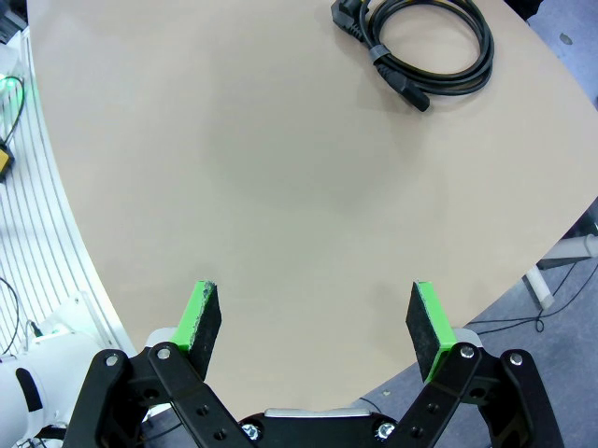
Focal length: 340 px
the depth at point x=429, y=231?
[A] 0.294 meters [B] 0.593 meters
A

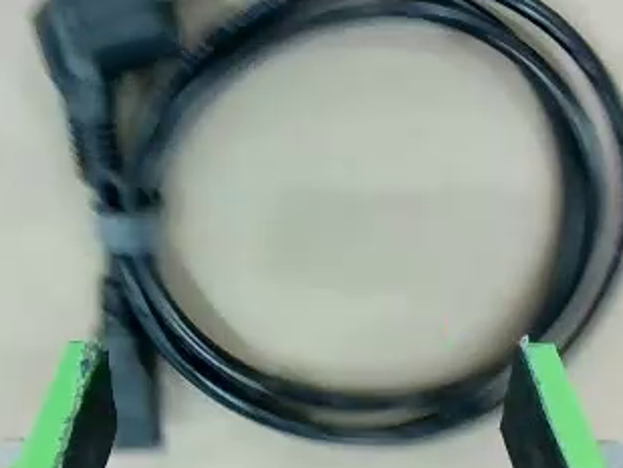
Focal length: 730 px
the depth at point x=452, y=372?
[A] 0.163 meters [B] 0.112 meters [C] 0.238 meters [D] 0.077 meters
C

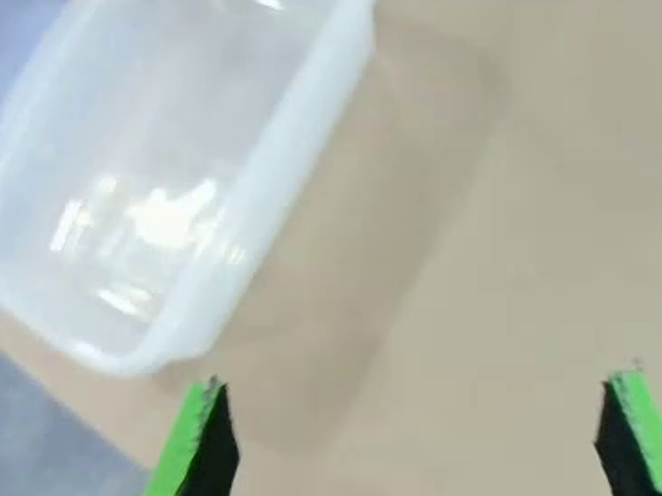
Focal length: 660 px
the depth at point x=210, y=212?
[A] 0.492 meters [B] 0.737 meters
A

